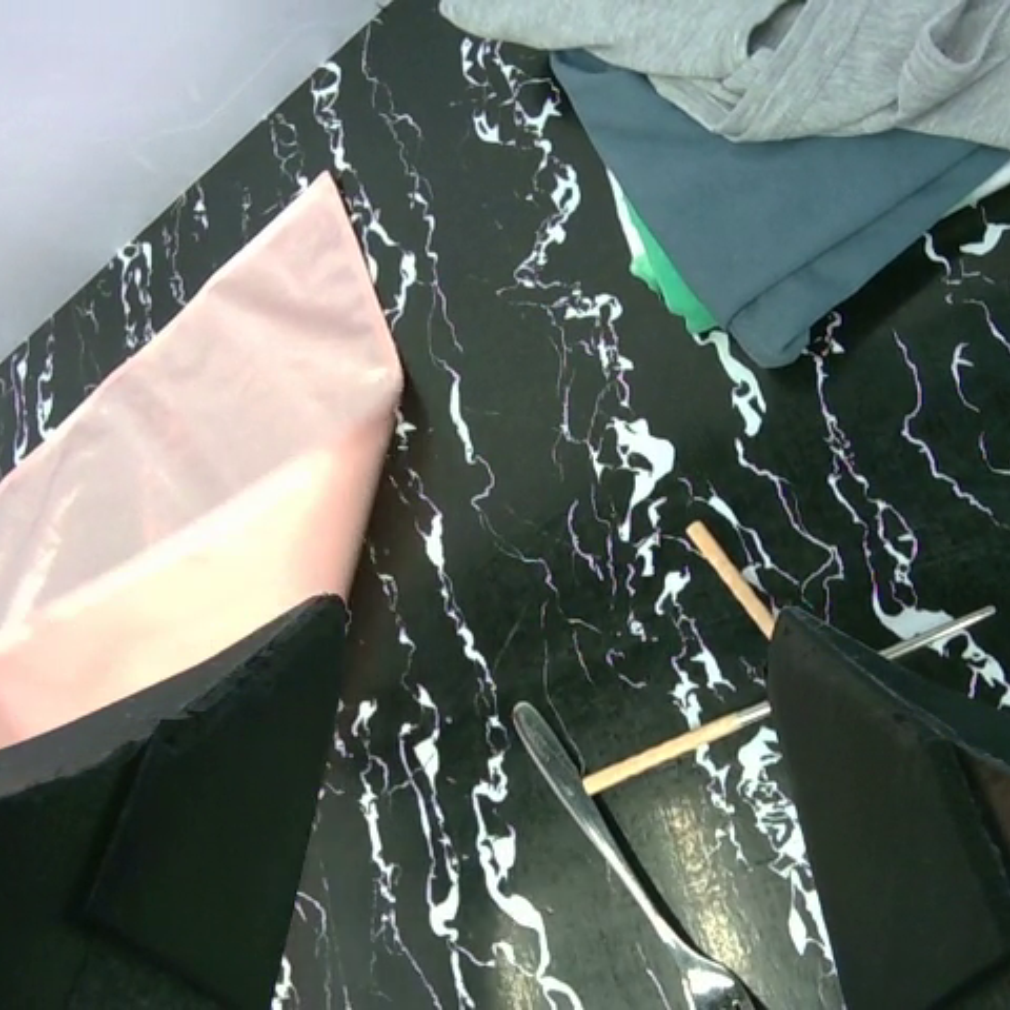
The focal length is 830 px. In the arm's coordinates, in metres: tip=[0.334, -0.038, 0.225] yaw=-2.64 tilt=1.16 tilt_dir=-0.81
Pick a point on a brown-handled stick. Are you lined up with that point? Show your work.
Brown-handled stick: pixel (611, 777)
Spot straight below the gripper: (827, 660)
Error right in the image ≈ -0.094 m
Error up in the image ≈ -0.047 m
Image right, in the arm's axes = (cos(yaw), sin(yaw)) = (cos(-2.64), sin(-2.64)) = (-0.877, -0.481)
Image up, in the arm's axes = (-sin(yaw), cos(yaw)) = (0.481, -0.877)
Move = error right * image right + error up * image up = -0.094 * (-0.877, -0.481) + (-0.047) * (0.481, -0.877) = (0.060, 0.086) m
New position = tip + move = (0.334, -0.038) + (0.060, 0.086) = (0.394, 0.048) m
Length of the move = sqrt(0.060^2 + 0.086^2) = 0.105 m
Lined up (within 0.02 m)? 0.105 >= 0.02, so no
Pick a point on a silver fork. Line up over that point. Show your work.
Silver fork: pixel (708, 973)
Spot straight below the gripper: (827, 660)
Error right in the image ≈ -0.057 m
Error up in the image ≈ -0.123 m
Image right, in the arm's axes = (cos(yaw), sin(yaw)) = (cos(-2.64), sin(-2.64)) = (-0.877, -0.481)
Image up, in the arm's axes = (-sin(yaw), cos(yaw)) = (0.481, -0.877)
Move = error right * image right + error up * image up = -0.057 * (-0.877, -0.481) + (-0.123) * (0.481, -0.877) = (-0.009, 0.135) m
New position = tip + move = (0.334, -0.038) + (-0.009, 0.135) = (0.325, 0.097) m
Length of the move = sqrt((-0.009)^2 + 0.135^2) = 0.135 m
Lined up to begin with (within 0.02 m)? 0.135 >= 0.02, so no
